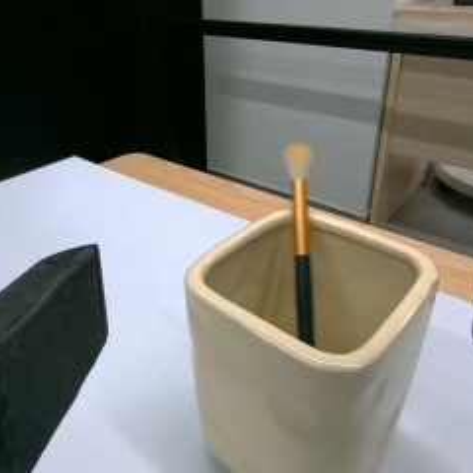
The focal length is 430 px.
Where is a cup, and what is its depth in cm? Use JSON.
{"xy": [302, 403], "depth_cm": 13.7}
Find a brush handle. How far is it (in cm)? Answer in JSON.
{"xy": [302, 261], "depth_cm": 18.5}
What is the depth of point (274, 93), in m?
1.524
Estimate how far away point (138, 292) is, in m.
0.325
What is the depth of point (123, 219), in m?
0.420
